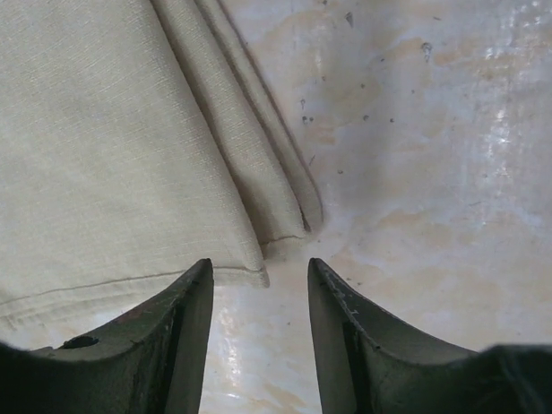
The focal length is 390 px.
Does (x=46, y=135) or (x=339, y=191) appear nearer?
(x=339, y=191)

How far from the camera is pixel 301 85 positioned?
0.516 feet

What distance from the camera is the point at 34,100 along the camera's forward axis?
0.652 feet

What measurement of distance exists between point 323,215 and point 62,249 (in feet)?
0.57

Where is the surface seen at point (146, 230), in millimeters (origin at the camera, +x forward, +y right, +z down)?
(215, -72, 13)

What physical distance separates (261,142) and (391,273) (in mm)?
87

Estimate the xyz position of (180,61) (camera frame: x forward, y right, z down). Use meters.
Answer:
(0.168, -0.042, -0.063)

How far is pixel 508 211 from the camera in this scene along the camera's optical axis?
156 mm

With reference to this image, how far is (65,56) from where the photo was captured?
0.594 ft

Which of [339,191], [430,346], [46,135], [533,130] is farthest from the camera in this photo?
[46,135]

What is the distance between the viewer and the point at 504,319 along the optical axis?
0.18 m

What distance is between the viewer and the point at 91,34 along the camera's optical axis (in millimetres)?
172

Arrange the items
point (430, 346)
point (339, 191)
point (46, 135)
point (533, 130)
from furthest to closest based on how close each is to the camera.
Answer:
point (46, 135) → point (339, 191) → point (533, 130) → point (430, 346)

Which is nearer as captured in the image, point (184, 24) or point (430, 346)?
point (430, 346)

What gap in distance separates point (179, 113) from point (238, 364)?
16.1 cm

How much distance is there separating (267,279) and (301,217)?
4.3 cm

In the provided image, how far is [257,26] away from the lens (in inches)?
5.99

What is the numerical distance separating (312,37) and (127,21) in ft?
0.26

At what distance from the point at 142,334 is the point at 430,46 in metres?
0.13

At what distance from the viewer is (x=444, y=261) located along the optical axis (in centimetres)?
17.4

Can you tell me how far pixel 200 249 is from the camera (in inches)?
8.25

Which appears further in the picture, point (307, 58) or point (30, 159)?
point (30, 159)

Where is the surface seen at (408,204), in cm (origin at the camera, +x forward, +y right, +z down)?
(16.7, 5.7, -0.1)
